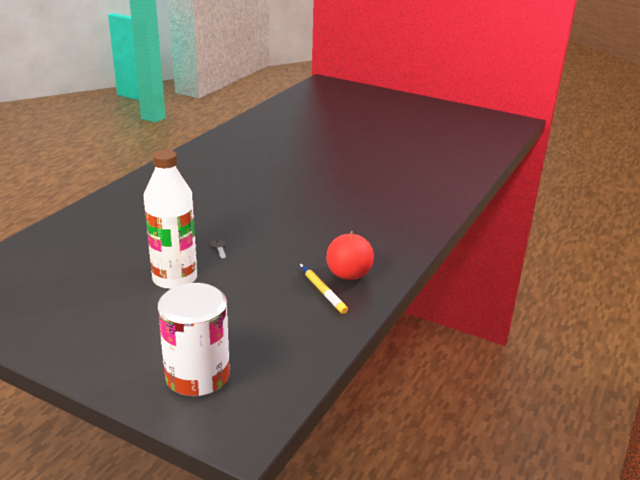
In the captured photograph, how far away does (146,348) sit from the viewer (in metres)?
0.89

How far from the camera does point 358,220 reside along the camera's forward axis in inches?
46.85

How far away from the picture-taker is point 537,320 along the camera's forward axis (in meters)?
2.03

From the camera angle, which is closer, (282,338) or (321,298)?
(282,338)

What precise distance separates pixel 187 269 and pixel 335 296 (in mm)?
207

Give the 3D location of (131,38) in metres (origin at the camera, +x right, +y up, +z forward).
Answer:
(-0.851, 0.909, 3.293)

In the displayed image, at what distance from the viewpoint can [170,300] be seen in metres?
0.79

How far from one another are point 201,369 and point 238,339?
0.389 ft

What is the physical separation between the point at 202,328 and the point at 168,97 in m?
2.89

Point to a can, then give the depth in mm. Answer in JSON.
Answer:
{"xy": [194, 338], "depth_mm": 778}

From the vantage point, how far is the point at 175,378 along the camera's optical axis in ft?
2.66

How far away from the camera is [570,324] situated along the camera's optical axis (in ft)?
6.62

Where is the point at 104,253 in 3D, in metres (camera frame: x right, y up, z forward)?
(-0.319, -0.020, 1.080)

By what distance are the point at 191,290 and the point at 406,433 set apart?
38.47 inches

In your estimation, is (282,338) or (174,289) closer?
(174,289)

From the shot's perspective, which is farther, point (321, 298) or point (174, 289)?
point (321, 298)

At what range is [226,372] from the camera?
0.83m

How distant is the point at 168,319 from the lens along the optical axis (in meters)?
0.77
